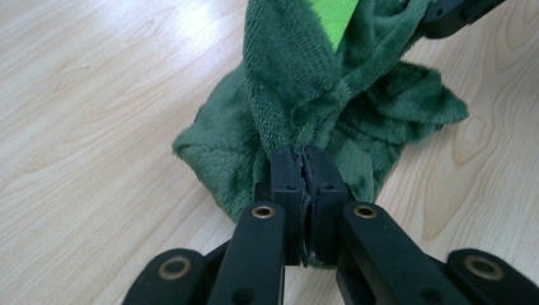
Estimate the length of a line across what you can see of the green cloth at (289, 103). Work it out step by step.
Real size ~ 14.1 cm
Opposite edges: (196, 116), (442, 84)
Apparent size = sqrt((442 - 196)**2 + (116 - 84)**2) = 248 px
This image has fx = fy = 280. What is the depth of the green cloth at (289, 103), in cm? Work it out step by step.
Depth = focal length * real size / apparent size = 280 * 14.1 / 248 = 15.9 cm
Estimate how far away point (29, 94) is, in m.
0.222
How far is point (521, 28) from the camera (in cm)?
23.3
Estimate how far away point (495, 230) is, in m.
0.156
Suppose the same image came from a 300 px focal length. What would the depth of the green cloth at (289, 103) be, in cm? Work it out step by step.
Depth = focal length * real size / apparent size = 300 * 14.1 / 248 = 17.1 cm
